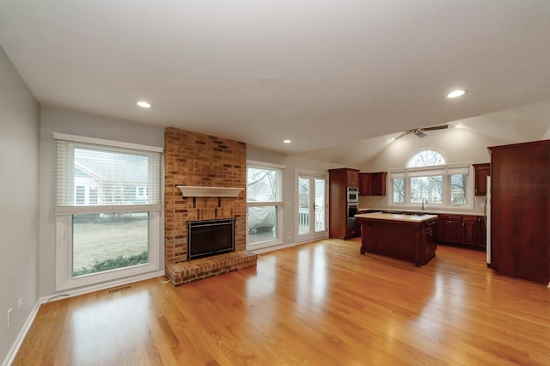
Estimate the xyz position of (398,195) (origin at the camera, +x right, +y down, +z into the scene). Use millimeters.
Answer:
(4030, 407, 7188)

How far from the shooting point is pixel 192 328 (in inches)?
85.1

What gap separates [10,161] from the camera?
182 cm

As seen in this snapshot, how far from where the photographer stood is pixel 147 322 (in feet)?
7.42

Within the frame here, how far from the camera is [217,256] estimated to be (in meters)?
3.91

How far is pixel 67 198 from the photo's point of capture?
2793 millimetres

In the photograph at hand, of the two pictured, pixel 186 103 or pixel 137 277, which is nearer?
pixel 186 103

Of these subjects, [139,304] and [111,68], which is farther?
[139,304]

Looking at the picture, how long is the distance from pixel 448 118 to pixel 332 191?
12.8 ft

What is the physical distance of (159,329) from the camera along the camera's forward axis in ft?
7.02

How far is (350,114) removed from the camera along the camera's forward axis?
292 centimetres

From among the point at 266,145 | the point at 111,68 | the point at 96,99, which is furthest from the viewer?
the point at 266,145

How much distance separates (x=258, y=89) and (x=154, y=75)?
3.10ft

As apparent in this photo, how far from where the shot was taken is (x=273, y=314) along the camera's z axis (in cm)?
240

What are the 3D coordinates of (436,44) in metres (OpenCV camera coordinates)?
(1.13, -0.97, 1.53)

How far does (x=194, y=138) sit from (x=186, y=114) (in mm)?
846

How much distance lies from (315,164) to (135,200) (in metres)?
4.56

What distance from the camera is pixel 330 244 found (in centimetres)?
581

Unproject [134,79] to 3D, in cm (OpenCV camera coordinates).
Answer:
(-130, -96, 204)

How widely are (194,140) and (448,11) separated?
11.4ft

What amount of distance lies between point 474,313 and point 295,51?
3265mm

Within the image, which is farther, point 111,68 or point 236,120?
point 236,120

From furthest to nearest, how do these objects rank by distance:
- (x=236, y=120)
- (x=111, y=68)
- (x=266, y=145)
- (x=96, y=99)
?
(x=266, y=145), (x=236, y=120), (x=96, y=99), (x=111, y=68)
